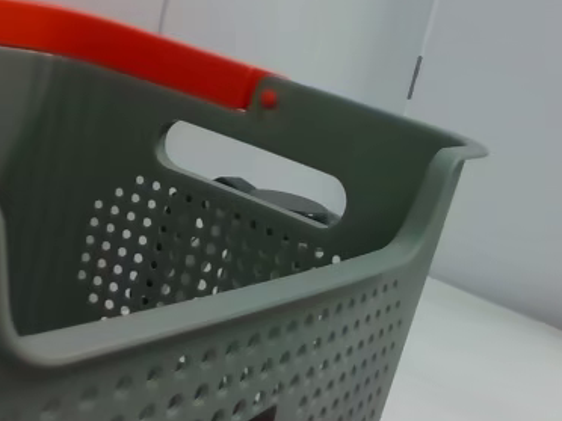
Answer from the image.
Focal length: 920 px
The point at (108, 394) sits 208 millimetres from the camera.
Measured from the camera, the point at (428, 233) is 333 millimetres away.
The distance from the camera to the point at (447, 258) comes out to 901 millimetres.
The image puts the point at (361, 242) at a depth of 423 millimetres.
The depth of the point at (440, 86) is 884 millimetres.
